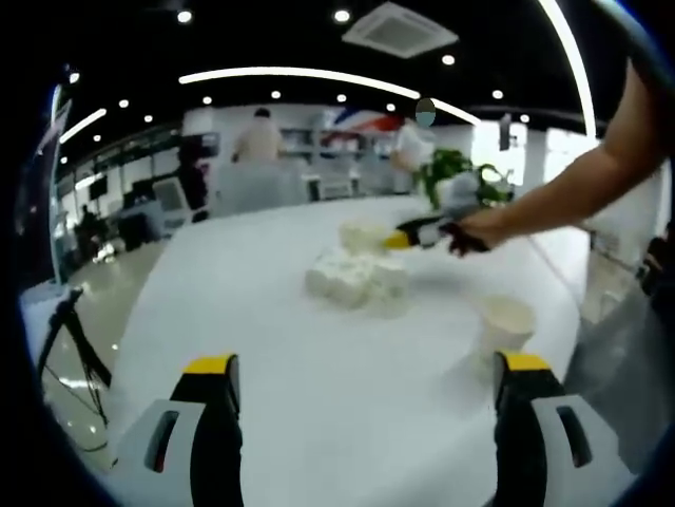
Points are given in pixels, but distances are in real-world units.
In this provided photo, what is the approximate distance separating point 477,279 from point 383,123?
254.04 inches

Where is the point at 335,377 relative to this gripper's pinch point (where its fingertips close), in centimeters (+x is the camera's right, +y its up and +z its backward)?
(-2.6, -8.8, -11.5)

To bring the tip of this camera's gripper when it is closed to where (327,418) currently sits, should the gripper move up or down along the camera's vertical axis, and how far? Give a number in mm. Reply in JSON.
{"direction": "down", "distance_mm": 112}

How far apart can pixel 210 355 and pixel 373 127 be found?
21.260ft

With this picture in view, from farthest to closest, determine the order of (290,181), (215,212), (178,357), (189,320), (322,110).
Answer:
(322,110) > (290,181) > (215,212) > (189,320) > (178,357)

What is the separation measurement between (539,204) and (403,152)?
146.5cm

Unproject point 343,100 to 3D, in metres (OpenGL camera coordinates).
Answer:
(-0.431, 4.102, -4.755)

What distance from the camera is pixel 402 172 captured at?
162.3 centimetres

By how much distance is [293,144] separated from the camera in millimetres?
4573

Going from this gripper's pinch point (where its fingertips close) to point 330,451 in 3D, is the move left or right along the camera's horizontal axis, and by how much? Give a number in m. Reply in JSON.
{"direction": "left", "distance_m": 0.025}

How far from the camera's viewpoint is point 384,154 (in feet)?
17.03

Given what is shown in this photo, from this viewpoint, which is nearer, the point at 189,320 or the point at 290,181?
the point at 189,320

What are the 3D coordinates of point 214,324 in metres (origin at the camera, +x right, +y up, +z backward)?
(-0.236, -0.105, -0.299)

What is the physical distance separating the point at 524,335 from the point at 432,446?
0.14 metres

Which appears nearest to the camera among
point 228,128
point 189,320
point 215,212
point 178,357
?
point 178,357

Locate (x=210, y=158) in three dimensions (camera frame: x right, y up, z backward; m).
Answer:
(-1.931, 1.300, -2.214)

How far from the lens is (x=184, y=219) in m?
1.52

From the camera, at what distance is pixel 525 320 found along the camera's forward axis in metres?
0.19

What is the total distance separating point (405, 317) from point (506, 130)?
87.91 inches

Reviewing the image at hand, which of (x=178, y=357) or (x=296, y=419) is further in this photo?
(x=178, y=357)

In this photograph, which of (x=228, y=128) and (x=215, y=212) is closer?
(x=215, y=212)

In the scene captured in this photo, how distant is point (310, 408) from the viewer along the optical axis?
197 millimetres

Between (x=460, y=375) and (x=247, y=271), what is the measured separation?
0.46 meters

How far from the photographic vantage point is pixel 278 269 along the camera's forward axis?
481 millimetres

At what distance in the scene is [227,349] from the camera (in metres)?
0.26

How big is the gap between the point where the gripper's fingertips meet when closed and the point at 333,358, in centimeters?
16.4

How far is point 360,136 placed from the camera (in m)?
4.91
